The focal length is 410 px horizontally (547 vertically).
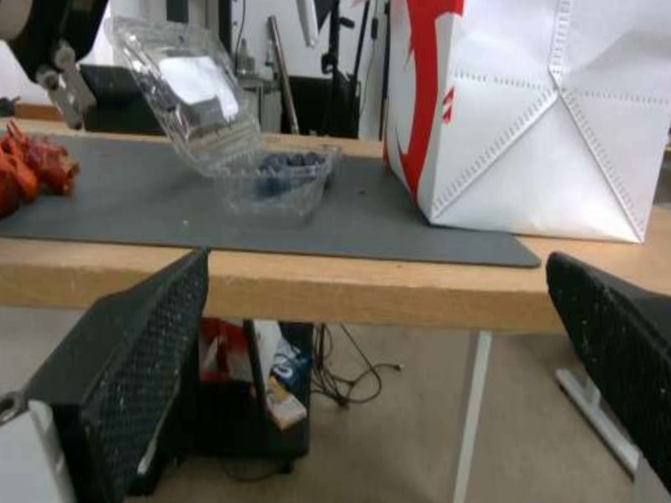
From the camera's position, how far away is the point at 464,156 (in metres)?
0.336

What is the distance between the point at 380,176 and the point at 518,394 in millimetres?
1371

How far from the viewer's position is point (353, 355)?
66.25 inches

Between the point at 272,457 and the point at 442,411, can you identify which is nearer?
the point at 272,457

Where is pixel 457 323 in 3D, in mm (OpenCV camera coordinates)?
(78, 35, 255)

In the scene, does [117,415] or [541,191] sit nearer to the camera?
[117,415]

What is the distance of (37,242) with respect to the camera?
0.865ft

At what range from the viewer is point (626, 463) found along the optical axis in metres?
1.340

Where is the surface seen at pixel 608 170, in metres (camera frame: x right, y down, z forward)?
(0.239, -0.053, 0.342)

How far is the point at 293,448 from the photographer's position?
1159 mm

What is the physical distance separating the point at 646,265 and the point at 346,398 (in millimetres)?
1226

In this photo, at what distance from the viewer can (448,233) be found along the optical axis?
1.108ft

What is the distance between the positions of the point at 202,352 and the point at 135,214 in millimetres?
1023

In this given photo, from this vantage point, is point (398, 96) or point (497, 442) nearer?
point (398, 96)

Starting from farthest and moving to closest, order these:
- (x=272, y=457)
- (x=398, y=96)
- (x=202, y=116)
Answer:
(x=272, y=457) → (x=398, y=96) → (x=202, y=116)

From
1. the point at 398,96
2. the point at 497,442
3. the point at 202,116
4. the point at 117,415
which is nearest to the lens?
the point at 117,415

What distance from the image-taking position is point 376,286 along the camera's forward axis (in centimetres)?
24.8

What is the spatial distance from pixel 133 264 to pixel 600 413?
1770 mm

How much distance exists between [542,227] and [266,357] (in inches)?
41.61

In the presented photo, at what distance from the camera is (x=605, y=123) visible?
0.332 meters

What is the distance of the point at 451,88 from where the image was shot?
1.057ft

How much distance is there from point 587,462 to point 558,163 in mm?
1341

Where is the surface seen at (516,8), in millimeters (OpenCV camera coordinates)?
(144, -145, 310)
